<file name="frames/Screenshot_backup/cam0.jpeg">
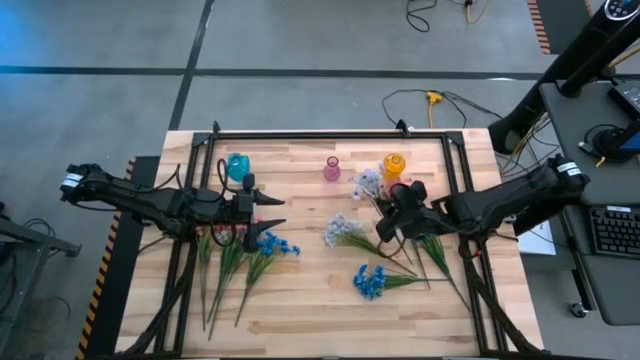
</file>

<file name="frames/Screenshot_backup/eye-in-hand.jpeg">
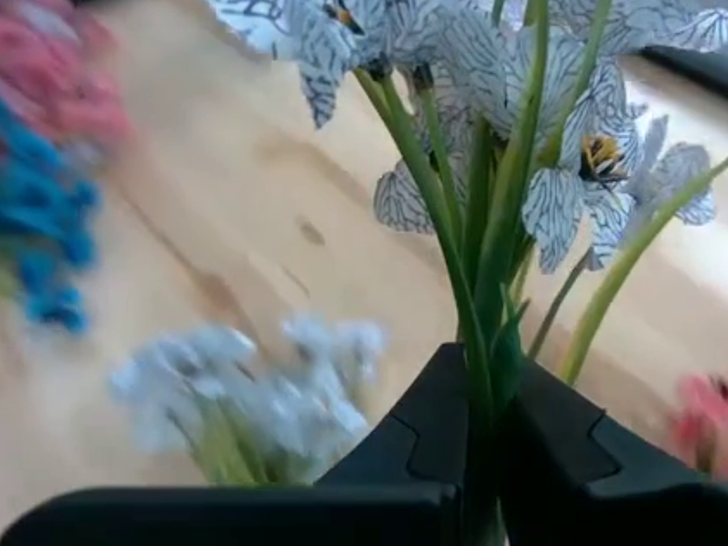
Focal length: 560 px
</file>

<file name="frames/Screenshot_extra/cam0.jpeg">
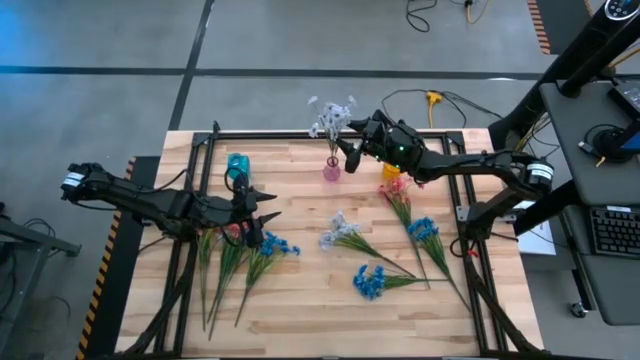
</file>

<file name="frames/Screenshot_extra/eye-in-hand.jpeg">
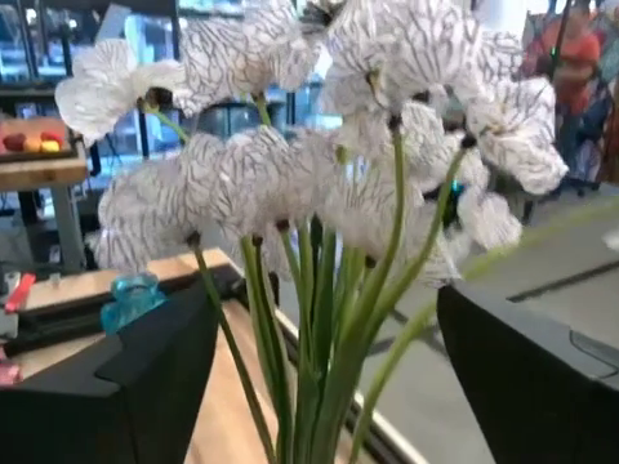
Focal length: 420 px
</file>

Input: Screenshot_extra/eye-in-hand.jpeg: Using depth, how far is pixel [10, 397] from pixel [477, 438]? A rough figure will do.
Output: It's about 1.67 meters.
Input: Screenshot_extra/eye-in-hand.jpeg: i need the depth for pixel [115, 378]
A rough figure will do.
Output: It's roughly 0.06 meters from the lens.
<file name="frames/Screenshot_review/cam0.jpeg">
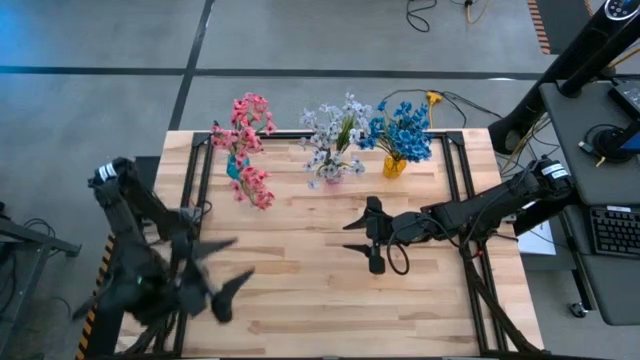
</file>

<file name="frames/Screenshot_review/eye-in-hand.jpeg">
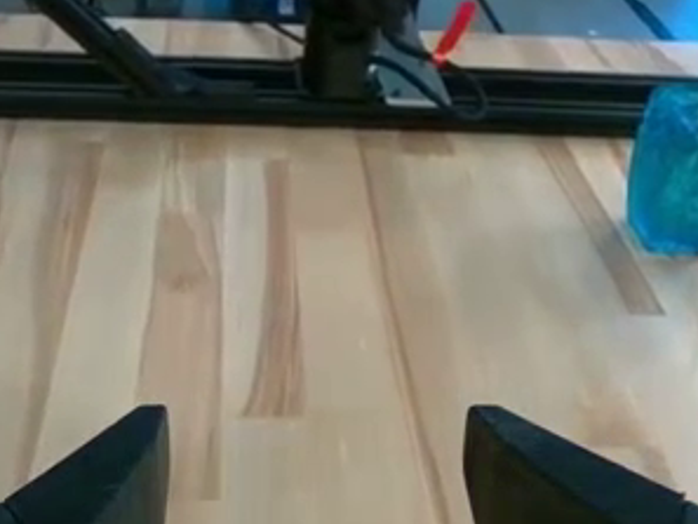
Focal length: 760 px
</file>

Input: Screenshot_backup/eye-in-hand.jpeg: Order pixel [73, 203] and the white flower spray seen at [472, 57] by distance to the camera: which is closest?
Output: Should be the white flower spray seen at [472, 57].
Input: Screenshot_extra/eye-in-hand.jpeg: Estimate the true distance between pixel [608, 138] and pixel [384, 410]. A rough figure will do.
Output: It comes to 4.37 meters.
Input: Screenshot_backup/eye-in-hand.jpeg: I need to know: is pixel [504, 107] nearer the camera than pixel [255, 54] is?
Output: yes
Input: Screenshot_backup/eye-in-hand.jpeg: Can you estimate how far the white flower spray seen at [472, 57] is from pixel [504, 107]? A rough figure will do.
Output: Just about 0.01 meters.
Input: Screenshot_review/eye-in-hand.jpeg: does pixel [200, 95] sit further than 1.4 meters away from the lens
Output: no
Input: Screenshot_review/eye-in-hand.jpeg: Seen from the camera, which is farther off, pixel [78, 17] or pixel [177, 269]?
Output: Pixel [78, 17] is deeper.
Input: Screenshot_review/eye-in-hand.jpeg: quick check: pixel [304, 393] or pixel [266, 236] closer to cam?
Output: Pixel [304, 393].
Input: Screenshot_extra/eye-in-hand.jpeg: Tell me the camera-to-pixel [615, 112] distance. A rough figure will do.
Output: Roughly 4.32 meters from the viewpoint.
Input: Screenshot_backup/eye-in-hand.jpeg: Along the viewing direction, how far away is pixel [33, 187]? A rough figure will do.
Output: Pixel [33, 187] sits about 0.37 meters away.
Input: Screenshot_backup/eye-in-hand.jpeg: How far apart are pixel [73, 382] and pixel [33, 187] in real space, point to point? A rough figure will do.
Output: It comes to 0.13 meters.
